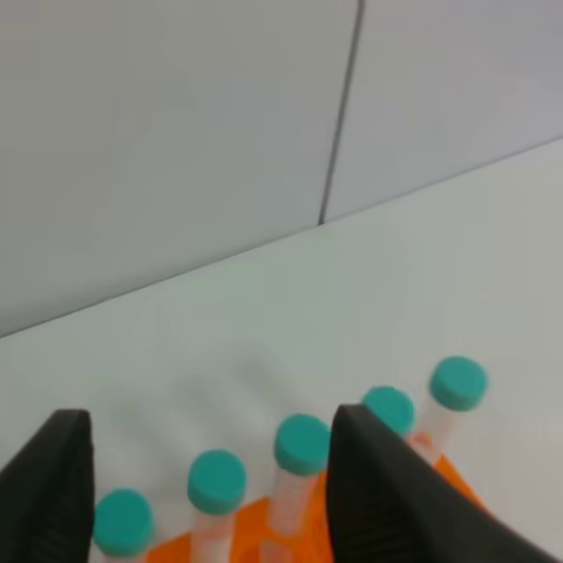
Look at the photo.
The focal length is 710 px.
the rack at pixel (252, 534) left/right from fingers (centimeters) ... right 2.2
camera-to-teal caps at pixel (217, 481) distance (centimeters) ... 24.2
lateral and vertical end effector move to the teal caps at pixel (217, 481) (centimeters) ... right 0.5, down 7.9
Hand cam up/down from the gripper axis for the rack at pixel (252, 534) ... down
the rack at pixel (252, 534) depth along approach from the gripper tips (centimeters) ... 13.3
